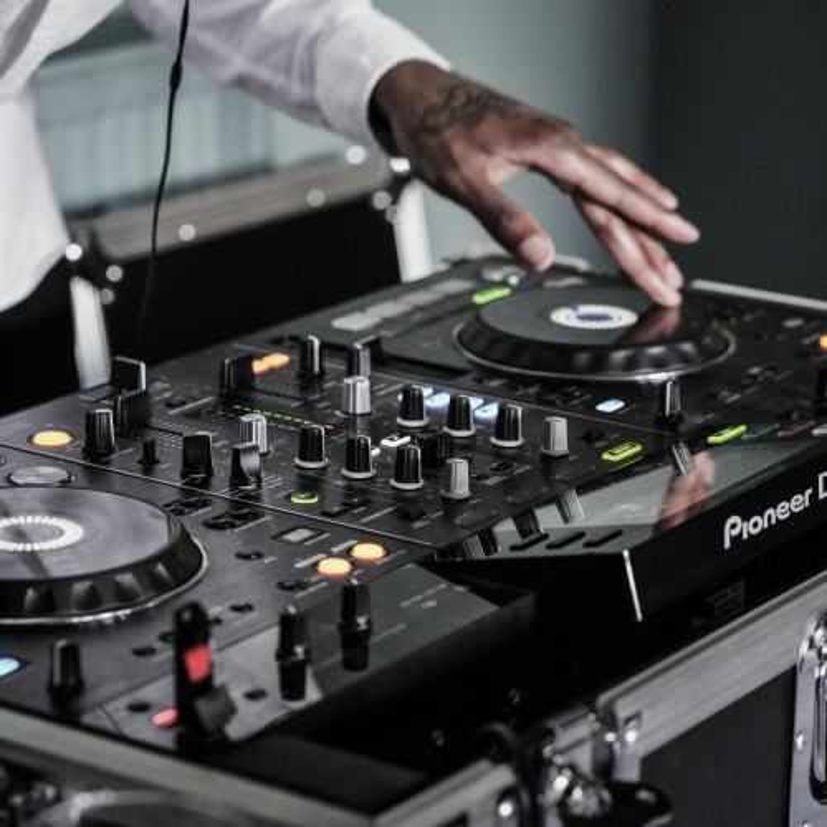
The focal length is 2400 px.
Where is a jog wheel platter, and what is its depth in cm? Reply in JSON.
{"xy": [592, 334], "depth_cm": 137.5}
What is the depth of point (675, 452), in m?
1.240
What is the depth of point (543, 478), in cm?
120.5
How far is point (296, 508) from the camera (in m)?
1.169
